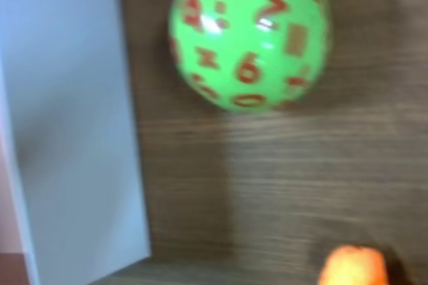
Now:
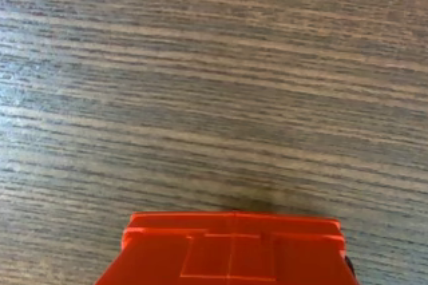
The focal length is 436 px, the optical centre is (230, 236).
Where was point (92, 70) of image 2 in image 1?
out of view
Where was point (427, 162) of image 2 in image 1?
out of view
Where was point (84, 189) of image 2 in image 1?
out of view
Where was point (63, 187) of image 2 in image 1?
out of view
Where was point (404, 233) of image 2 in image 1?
out of view
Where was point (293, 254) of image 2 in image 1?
out of view
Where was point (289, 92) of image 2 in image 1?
out of view
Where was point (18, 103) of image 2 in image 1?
out of view
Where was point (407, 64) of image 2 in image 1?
out of view
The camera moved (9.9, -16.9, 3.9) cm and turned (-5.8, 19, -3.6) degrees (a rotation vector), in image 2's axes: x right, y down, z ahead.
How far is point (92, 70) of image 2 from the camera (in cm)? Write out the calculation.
In image 1: out of view, so can't triangulate
Depth by eye ≈ 12.3 cm
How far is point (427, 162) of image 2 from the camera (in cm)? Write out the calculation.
In image 1: out of view, so can't triangulate
Depth by eye ≈ 12.4 cm
